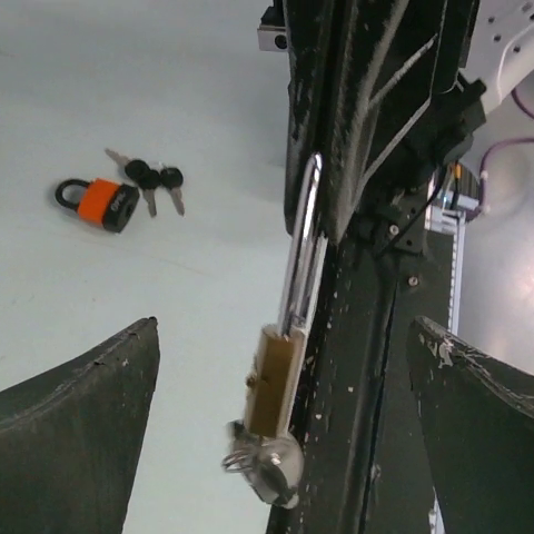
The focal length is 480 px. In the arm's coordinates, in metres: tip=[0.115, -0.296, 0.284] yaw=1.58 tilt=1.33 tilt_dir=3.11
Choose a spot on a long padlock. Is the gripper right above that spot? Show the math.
Long padlock: at (274, 379)
Going straight down, the gripper lands at: (282, 328)
Error right in the picture ≈ -0.004 m
Error up in the picture ≈ -0.020 m
Picture right, in the arm's axes = (cos(yaw), sin(yaw)) = (cos(1.58), sin(1.58)) = (-0.009, 1.000)
Picture up, in the arm's axes = (-sin(yaw), cos(yaw)) = (-1.000, -0.009)
Move = error right × picture right + error up × picture up = -0.004 × (-0.009, 1.000) + (-0.020) × (-1.000, -0.009) = (0.020, -0.004) m
Goal = tip + move = (0.115, -0.296) + (0.020, -0.004) = (0.135, -0.300) m
Distance to move = √(0.020² + (-0.004)²) = 0.02040 m
Lined up (within 0.02 m)? 0.02040 ≥ 0.02, so no
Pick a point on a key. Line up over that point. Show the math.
Key: at (266, 473)
Going straight down, the gripper lands at: (282, 328)
Error right in the picture ≈ -0.004 m
Error up in the picture ≈ -0.042 m
Picture right, in the arm's axes = (cos(yaw), sin(yaw)) = (cos(1.58), sin(1.58)) = (-0.009, 1.000)
Picture up, in the arm's axes = (-sin(yaw), cos(yaw)) = (-1.000, -0.009)
Move = error right × picture right + error up × picture up = -0.004 × (-0.009, 1.000) + (-0.042) × (-1.000, -0.009) = (0.042, -0.004) m
Goal = tip + move = (0.115, -0.296) + (0.042, -0.004) = (0.157, -0.300) m
Distance to move = √(0.042² + (-0.004)²) = 0.042 m
Lined up before the move (within 0.02 m)? 0.042 ≥ 0.02, so no
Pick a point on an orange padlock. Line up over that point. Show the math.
Orange padlock: at (104, 203)
Going straight down, the gripper lands at: (282, 328)
Error right in the picture ≈ -0.124 m
Error up in the picture ≈ 0.197 m
Picture right, in the arm's axes = (cos(yaw), sin(yaw)) = (cos(1.58), sin(1.58)) = (-0.009, 1.000)
Picture up, in the arm's axes = (-sin(yaw), cos(yaw)) = (-1.000, -0.009)
Move = error right × picture right + error up × picture up = -0.124 × (-0.009, 1.000) + 0.197 × (-1.000, -0.009) = (-0.196, -0.126) m
Goal = tip + move = (0.115, -0.296) + (-0.196, -0.126) = (-0.081, -0.422) m
Distance to move = √((-0.196)² + (-0.126)²) = 0.233 m
Lined up before the move (within 0.02 m)? 0.233 ≥ 0.02, so no
